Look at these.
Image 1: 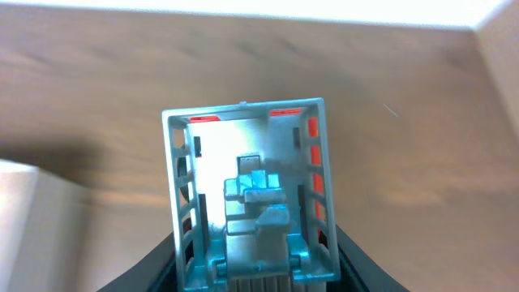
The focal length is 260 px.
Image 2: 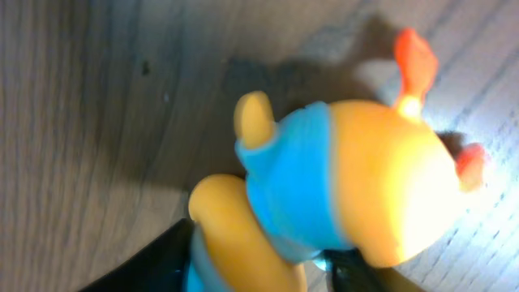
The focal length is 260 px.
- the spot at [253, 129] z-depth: 0.077 m
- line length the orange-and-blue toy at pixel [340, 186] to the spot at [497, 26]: 0.074 m
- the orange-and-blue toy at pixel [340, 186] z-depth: 0.069 m
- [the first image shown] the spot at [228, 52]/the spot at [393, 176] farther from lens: The spot at [228, 52]
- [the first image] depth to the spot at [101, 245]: 0.319 m
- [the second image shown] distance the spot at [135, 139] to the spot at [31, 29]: 0.054 m
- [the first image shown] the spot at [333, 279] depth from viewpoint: 0.071 m
